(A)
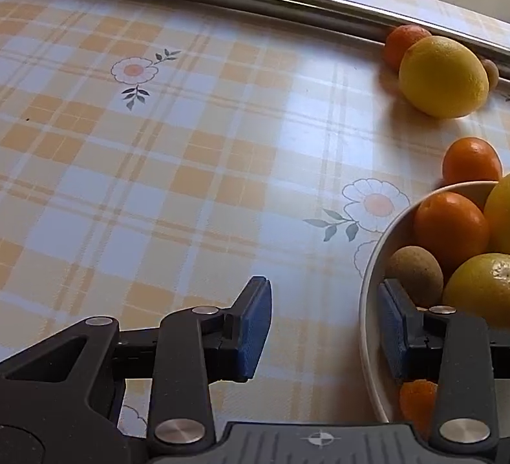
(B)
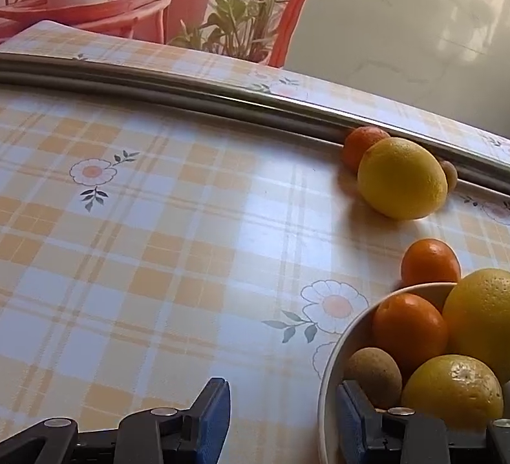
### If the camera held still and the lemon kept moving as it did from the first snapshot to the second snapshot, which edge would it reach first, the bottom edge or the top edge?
the bottom edge

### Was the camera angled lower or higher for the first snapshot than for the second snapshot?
lower

